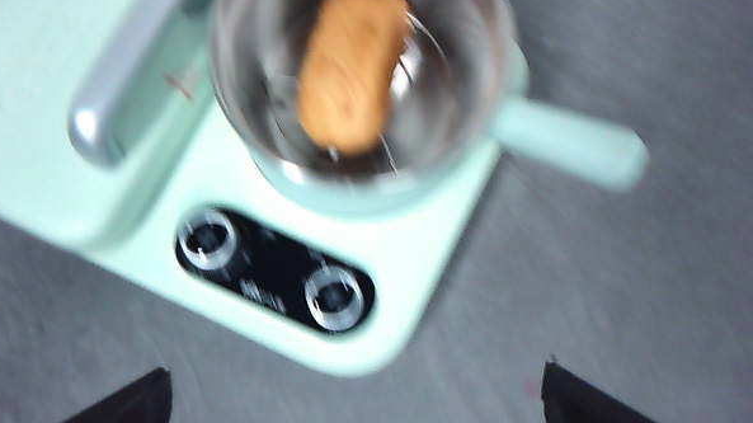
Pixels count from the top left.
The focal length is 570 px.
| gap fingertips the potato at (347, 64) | 204 mm |
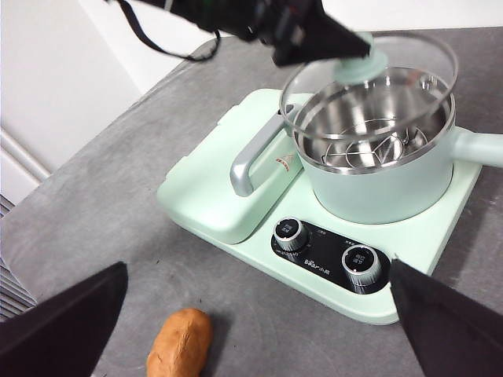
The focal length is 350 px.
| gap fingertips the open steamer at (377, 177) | 223 mm |
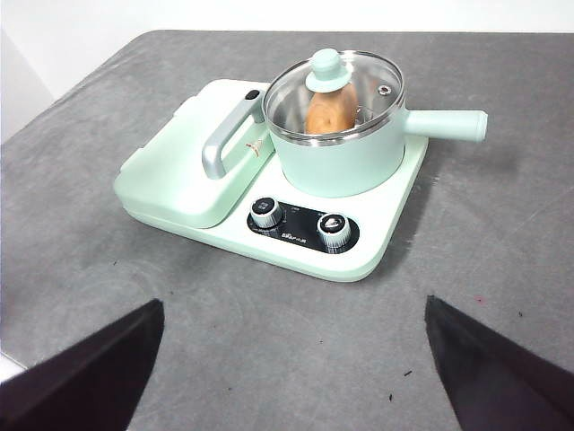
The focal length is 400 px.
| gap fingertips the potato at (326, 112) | 347 mm |
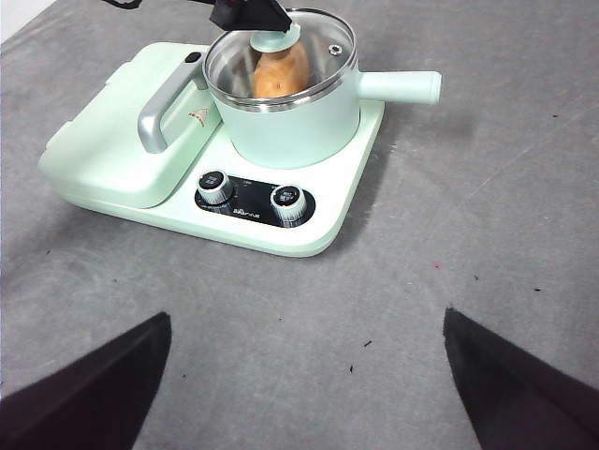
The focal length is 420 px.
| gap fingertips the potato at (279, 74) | 348 mm |
